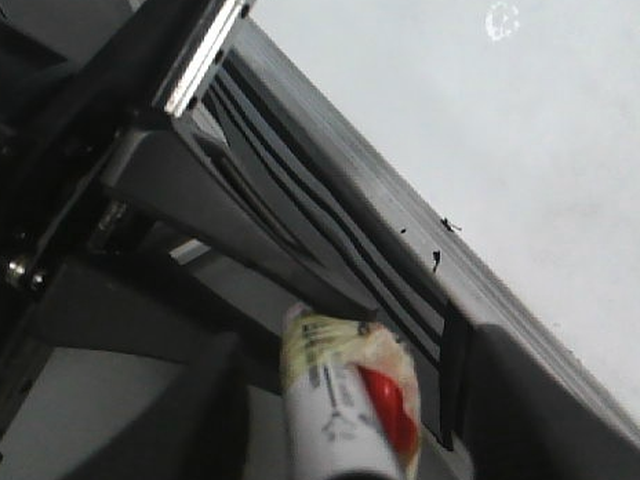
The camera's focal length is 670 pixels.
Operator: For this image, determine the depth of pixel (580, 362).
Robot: ~22.9 cm.
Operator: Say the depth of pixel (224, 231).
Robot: ~15.7 cm.
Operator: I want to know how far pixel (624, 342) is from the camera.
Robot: ~21.9 cm.
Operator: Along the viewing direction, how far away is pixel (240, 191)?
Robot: ~16.9 cm.
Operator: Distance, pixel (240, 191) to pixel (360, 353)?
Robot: ~5.3 cm.
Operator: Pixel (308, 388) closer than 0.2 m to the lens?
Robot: Yes.
